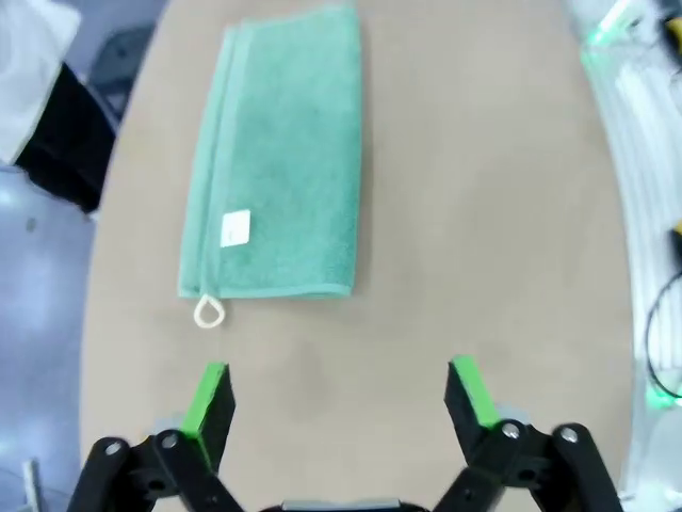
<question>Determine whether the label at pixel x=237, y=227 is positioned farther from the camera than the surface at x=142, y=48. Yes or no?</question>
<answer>no</answer>
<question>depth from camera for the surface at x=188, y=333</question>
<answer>~35.8 cm</answer>
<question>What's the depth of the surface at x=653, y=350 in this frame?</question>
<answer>~42.8 cm</answer>
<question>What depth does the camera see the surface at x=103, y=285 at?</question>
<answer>~38.0 cm</answer>
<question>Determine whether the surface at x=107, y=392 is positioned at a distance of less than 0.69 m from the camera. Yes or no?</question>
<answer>yes</answer>
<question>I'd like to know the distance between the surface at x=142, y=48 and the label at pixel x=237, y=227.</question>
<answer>~113.4 cm</answer>
